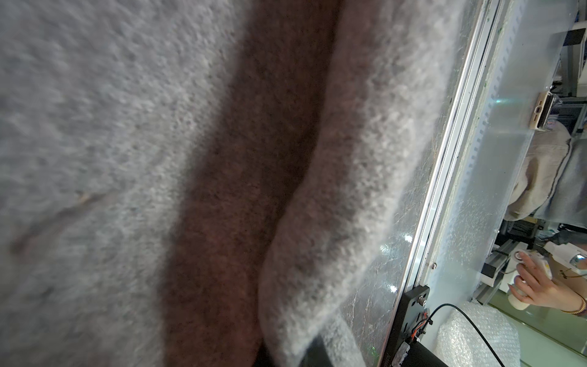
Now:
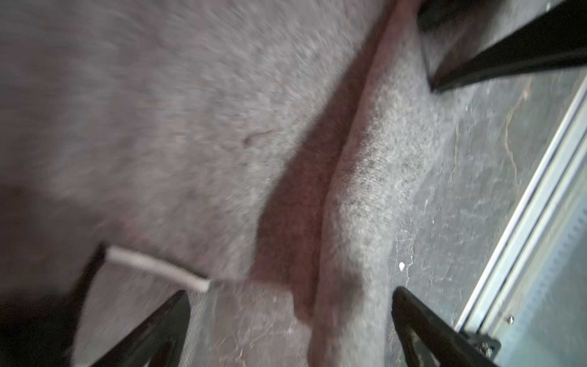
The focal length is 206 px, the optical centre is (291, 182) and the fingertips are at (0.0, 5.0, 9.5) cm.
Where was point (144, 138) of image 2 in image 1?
out of view
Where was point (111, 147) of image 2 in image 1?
out of view
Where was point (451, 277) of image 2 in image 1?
[392, 257]
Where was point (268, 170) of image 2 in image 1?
[127, 268]
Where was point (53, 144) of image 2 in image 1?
out of view
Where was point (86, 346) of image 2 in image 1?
out of view
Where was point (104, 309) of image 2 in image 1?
out of view
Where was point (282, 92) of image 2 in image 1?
[93, 102]
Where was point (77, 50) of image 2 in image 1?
out of view
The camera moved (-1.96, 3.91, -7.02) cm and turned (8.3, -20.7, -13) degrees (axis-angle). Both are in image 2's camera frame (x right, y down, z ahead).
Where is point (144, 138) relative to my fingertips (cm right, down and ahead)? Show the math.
In image 1: out of view, so can't triangulate
Depth by eye ~ 13.7 cm
Right of the camera ~ -9.8 cm
Down from the camera ~ -2.7 cm
From the fingertips = (right, down, depth) - fingertips = (-9.8, -2.7, 13.7) - (0.0, 5.0, 9.5) = (-9.8, -7.7, 4.2) cm
Would the fingertips close on that exact spot? no
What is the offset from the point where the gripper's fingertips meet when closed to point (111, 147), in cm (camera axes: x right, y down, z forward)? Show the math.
In image 1: out of view, so can't triangulate
Depth by eye ~ 13.4 cm
Right of the camera ~ -11.7 cm
Down from the camera ~ -2.1 cm
From the fingertips = (right, down, depth) - fingertips = (-11.7, -2.1, 13.4) - (0.0, 5.0, 9.5) = (-11.7, -7.1, 3.9) cm
Would the fingertips close on that exact spot? no
